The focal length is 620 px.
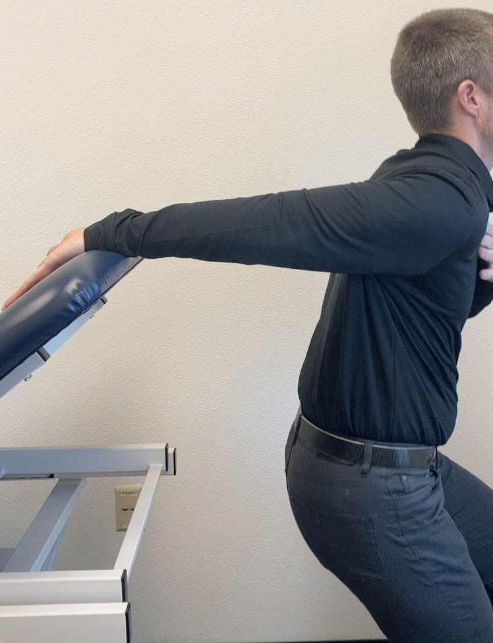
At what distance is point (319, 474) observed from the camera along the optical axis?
93 centimetres

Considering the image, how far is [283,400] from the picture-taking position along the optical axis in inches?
64.2

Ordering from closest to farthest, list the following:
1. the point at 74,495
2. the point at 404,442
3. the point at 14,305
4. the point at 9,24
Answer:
the point at 14,305
the point at 404,442
the point at 74,495
the point at 9,24

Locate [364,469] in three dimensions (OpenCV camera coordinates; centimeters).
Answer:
(17, 21, 89)

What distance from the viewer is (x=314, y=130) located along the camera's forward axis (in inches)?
60.9

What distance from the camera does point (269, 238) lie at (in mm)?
782

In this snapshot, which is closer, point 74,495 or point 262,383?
point 74,495

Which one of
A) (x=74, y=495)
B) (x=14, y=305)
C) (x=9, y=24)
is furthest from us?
(x=9, y=24)

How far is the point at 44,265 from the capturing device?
91cm

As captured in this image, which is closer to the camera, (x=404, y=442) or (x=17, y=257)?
(x=404, y=442)

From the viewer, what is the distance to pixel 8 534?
162 cm

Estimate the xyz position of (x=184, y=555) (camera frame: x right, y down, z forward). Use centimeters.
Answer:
(-17, 63, 166)

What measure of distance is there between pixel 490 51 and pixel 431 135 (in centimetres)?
14

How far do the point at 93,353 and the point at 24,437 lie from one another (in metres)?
0.29

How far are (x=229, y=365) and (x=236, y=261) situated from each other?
0.81m

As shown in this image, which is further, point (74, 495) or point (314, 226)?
point (74, 495)

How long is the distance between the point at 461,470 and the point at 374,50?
40.6 inches

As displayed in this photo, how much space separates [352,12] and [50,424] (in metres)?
1.29

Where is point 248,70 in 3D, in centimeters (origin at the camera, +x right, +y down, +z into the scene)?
(1, -61, 152)

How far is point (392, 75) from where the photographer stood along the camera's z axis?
3.18 feet

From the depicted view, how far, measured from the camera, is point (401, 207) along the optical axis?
77 centimetres

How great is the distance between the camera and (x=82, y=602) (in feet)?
2.61

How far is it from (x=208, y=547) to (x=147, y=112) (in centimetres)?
113
